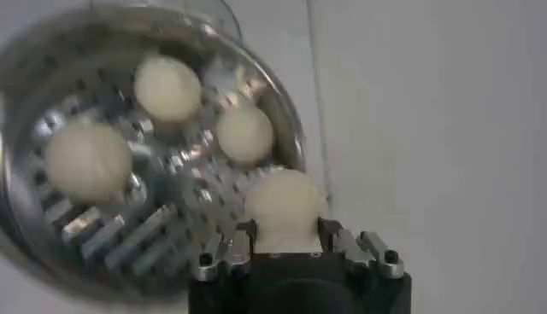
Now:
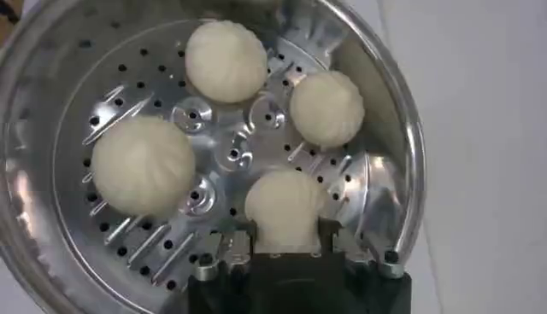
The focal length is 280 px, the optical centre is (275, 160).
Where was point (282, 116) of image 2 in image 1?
[210, 136]
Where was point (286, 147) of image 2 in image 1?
[210, 159]
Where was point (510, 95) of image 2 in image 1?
[408, 139]
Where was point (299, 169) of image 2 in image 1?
[218, 177]
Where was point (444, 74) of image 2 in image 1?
[357, 117]
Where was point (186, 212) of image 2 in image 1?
[124, 201]
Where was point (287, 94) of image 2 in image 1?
[217, 120]
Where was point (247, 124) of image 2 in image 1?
[184, 138]
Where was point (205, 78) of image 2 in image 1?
[152, 100]
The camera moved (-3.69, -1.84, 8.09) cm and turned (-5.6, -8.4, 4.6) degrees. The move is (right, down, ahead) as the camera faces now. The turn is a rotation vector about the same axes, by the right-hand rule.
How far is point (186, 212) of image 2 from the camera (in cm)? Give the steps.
In image 1: (124, 201)
Lens distortion: small
With the camera's turn undone = (124, 201) rotated by (5.6, 8.4, -4.6) degrees = (177, 181)
Parallax in y = 181 - 212 = -31 px
Pixels from centre = 181 - 160 = 21 px
Depth = (focal length · move down - pixels from centre · move ahead) / parallax = (280 · (-1.84) - 21 · 8.09) / (-31) = (-515.2 - 169.89) / (-31) = -685.09 / (-31) = 22.1 cm
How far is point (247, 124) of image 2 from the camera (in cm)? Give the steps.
In image 1: (184, 138)
Lens distortion: small
With the camera's turn undone = (184, 138) rotated by (5.6, 8.4, -4.6) degrees = (224, 117)
Parallax in x = 224 - 247 = -23 px
Pixels from centre = 224 - 275 = -51 px
Depth = (focal length · move right - pixels from centre · move ahead) / parallax = (280 · (-3.69) - (-51) · 8.09) / (-23) = (-1033.2 - (-412.59)) / (-23) = -620.61 / (-23) = 27.0 cm
